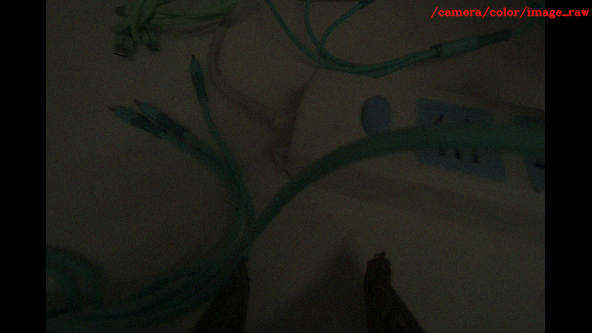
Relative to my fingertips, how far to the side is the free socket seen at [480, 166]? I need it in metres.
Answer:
0.071 metres right to line up with the free socket seen at [480, 166].
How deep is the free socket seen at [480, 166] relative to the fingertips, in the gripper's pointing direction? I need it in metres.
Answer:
The free socket seen at [480, 166]: 0.017 metres.
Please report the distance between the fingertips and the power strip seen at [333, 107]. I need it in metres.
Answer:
approx 0.067 metres
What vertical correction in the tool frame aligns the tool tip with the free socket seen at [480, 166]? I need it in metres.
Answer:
The free socket seen at [480, 166] is 0.036 metres up.
